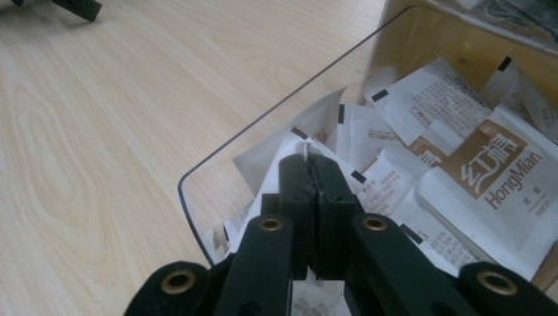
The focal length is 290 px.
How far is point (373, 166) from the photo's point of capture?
13.0 cm

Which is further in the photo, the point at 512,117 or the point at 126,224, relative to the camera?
the point at 126,224

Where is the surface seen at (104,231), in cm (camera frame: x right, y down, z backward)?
(-10.0, 4.2, -16.3)

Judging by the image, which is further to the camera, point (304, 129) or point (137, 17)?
point (137, 17)

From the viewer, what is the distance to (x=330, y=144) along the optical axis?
0.14m

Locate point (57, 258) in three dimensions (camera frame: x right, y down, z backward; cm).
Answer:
(-11.9, 5.4, -15.3)

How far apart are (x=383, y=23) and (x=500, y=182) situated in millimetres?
94

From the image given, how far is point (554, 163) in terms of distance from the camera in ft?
0.40

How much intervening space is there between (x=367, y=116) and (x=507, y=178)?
64 millimetres

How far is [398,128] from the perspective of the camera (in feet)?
0.47

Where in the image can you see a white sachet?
(290, 145)

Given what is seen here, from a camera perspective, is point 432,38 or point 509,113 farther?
point 432,38

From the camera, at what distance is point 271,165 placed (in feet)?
0.42

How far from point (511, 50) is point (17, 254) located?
0.27 meters

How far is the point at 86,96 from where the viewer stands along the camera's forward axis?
0.776 feet

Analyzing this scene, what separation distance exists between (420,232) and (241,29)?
27.6cm

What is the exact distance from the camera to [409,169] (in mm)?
124

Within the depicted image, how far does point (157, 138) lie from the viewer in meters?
0.21
